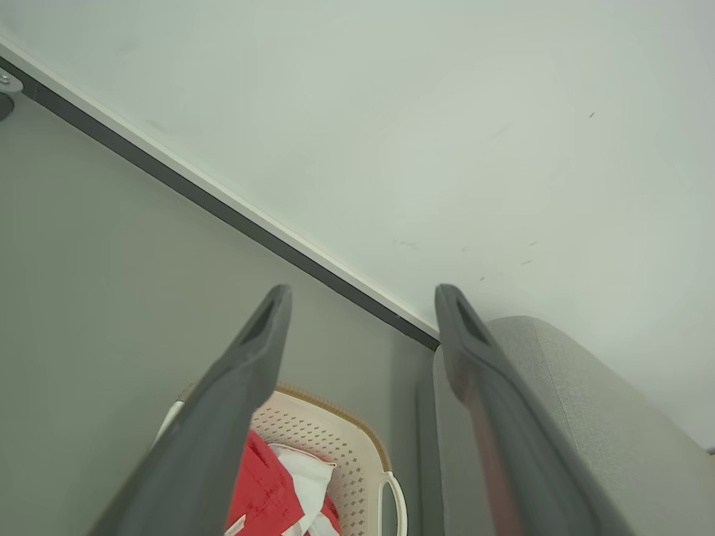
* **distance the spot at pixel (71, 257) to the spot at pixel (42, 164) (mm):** 172
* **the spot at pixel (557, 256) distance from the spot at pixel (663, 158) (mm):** 241
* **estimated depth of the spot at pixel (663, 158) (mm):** 589
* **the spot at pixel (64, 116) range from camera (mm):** 604
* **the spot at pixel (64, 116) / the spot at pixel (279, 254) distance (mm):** 440
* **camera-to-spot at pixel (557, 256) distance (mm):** 730
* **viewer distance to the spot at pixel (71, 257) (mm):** 504
